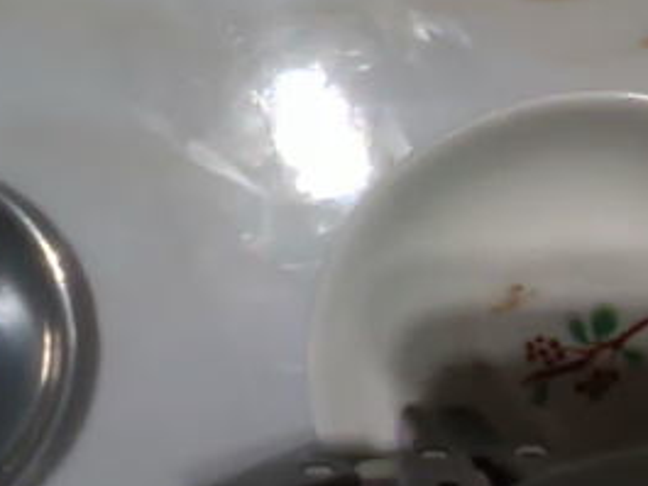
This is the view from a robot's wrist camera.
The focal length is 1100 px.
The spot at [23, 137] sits 9.1 in from the camera.
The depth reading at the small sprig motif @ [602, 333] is 8.4 in.
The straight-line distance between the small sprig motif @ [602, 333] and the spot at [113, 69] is 4.4 in.
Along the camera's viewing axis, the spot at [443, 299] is 8.3 in out.
